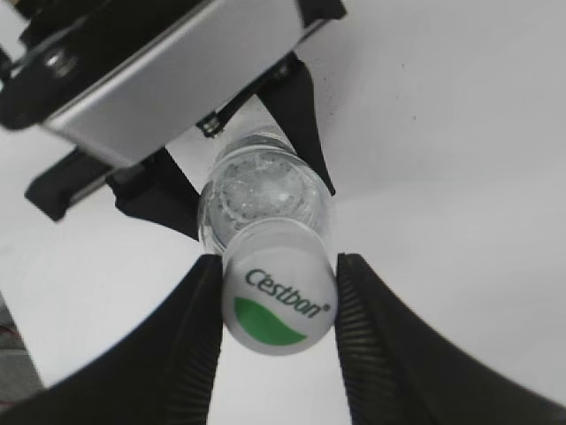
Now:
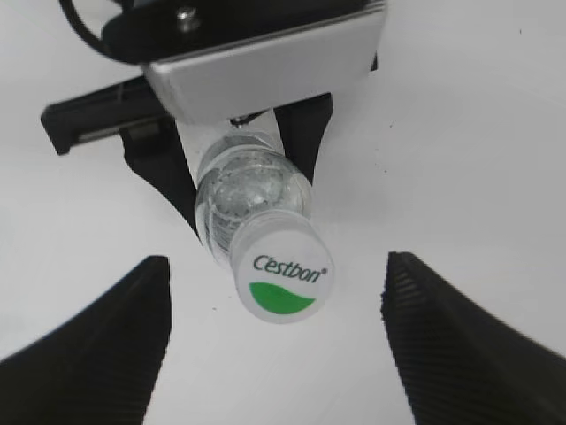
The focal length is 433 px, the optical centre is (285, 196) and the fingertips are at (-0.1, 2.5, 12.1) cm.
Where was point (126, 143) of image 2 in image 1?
[115, 190]
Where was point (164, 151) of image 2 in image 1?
[151, 186]
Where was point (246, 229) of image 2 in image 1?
[231, 250]
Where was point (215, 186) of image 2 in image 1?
[218, 200]
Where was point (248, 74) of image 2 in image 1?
[158, 91]
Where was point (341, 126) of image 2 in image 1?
[351, 82]
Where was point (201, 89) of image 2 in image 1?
[112, 128]
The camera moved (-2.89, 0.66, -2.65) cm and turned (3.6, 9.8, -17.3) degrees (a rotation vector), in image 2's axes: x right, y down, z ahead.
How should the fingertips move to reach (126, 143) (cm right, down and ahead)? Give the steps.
Same point in image 1: (115, 190)
Lens distortion: small
Corrected for the turn = (115, 190) rotated by (-3.6, -9.8, 17.3) degrees = (31, 151)
Shift in x = 31 - 126 = -95 px
Pixels from centre = 31 - 285 = -254 px
Depth = (focal length × move right - pixels from centre × move ahead) / shift = (433 × (-2.89) - (-254) × (-2.65)) / (-95) = (-1251.37 - 673.1) / (-95) = -1924.47 / (-95) = 20.3 cm
Right of the camera = (x - centre x) × depth / focal length = (126 - 285) × 20.3 / 433 = -7.5 cm
Down from the camera = (y - centre y) × depth / focal length = (143 - 196) × 20.3 / 433 = -2.5 cm
Offset = (right, down, depth) - fingertips = (-7.5, -2.5, 20.3) - (-0.1, 2.5, 12.1) = (-7.4, -5.0, 8.2) cm
Between the fingers? no
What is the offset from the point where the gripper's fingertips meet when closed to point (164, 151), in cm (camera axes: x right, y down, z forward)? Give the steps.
Same point in image 1: (151, 186)
Lens distortion: small
Corrected for the turn = (151, 186) rotated by (-3.6, -9.8, 17.3) degrees = (72, 159)
Shift in x = 72 - 164 = -92 px
Pixels from centre = 72 - 285 = -213 px
Depth = (focal length × move right - pixels from centre × move ahead) / shift = (433 × (-2.89) - (-213) × (-2.65)) / (-92) = (-1251.37 - 564.45) / (-92) = -1815.82 / (-92) = 19.7 cm
Right of the camera = (x - centre x) × depth / focal length = (164 - 285) × 19.7 / 433 = -5.5 cm
Down from the camera = (y - centre y) × depth / focal length = (151 - 196) × 19.7 / 433 = -2.0 cm
Offset = (right, down, depth) - fingertips = (-5.5, -2.0, 19.7) - (-0.1, 2.5, 12.1) = (-5.4, -4.5, 7.6) cm
Between the fingers? no
